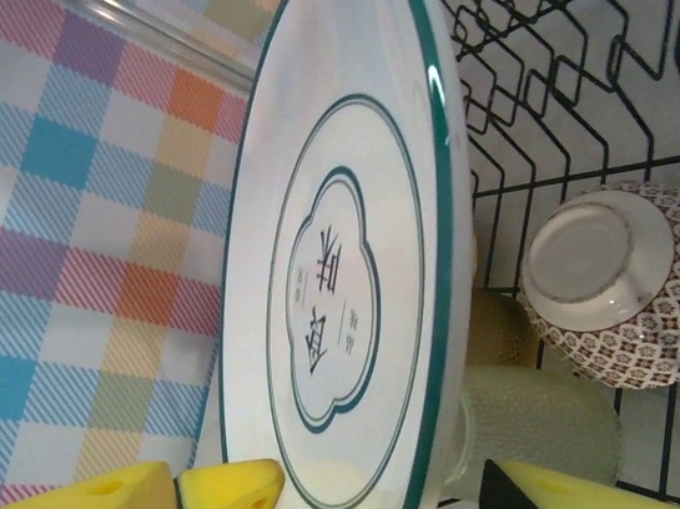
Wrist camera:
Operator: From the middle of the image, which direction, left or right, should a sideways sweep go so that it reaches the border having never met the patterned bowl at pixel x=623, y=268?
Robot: Left.
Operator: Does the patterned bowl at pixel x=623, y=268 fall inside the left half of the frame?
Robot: No.
